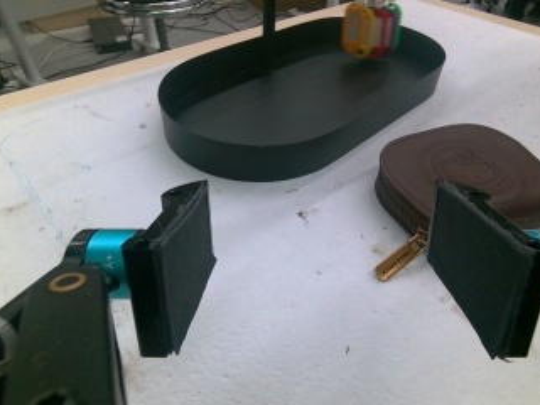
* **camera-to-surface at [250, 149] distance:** 0.231 m
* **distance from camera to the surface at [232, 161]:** 0.240 m
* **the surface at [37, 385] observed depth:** 0.048 m
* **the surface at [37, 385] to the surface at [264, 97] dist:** 0.311 m
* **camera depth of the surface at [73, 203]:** 0.235 m
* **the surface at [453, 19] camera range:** 0.516 m
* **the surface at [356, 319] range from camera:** 0.178 m
